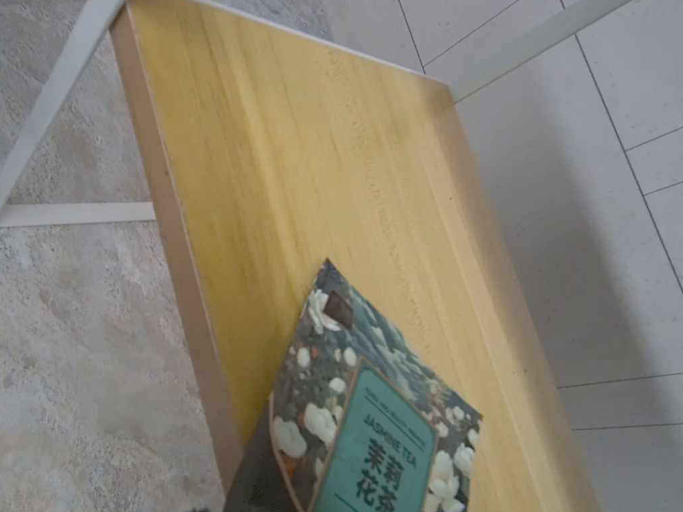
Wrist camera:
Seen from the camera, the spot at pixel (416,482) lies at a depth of 14.3cm.
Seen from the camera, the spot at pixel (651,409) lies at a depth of 45.4cm.
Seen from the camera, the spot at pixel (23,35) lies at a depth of 25.5cm.
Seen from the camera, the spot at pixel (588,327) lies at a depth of 47.2cm.
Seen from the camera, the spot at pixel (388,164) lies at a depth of 19.9cm.
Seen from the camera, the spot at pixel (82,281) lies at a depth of 23.7cm.
